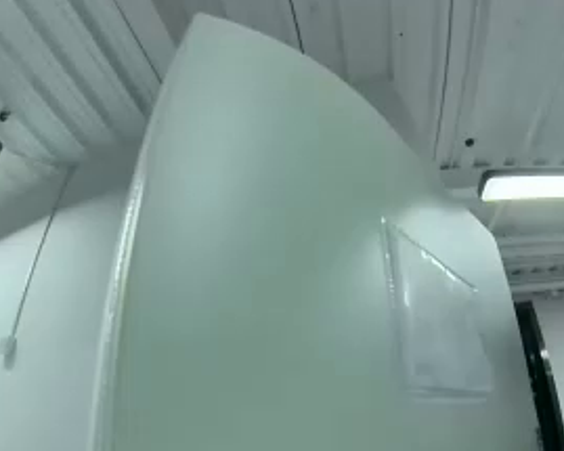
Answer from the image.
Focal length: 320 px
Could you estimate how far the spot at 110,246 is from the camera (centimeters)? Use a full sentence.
From the lens, the spot at 110,246 is about 150.5 centimeters away.

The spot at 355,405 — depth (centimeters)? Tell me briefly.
The depth of the spot at 355,405 is 7.9 centimeters.

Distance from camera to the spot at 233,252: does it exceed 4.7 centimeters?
yes

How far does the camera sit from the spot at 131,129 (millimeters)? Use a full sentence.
The range from the camera to the spot at 131,129 is 2040 millimeters.

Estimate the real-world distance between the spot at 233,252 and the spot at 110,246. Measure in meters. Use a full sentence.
In the real scene, the spot at 233,252 and the spot at 110,246 are separated by 1.651 meters, point to point.

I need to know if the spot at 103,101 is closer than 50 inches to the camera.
no

